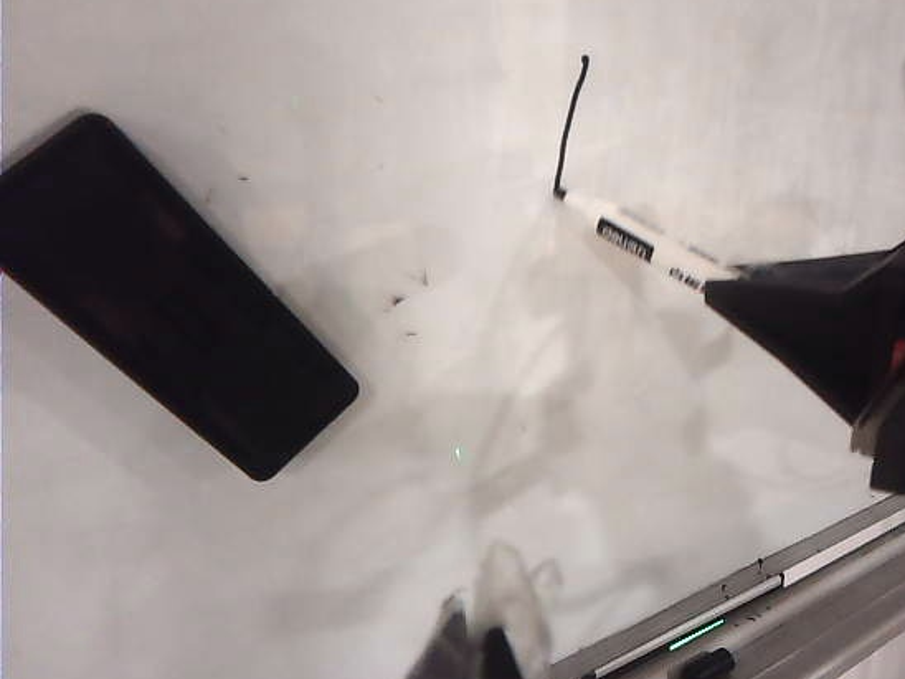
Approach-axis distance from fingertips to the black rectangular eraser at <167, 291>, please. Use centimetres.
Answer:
14.2 centimetres
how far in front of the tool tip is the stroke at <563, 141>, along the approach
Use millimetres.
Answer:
260 millimetres
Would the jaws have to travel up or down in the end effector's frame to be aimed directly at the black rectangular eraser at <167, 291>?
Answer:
down
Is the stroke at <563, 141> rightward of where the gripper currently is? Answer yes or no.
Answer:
yes
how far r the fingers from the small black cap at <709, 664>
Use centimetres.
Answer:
42.3 centimetres
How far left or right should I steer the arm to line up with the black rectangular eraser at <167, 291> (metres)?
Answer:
left by 0.106 metres
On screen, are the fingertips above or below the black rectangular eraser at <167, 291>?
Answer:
below
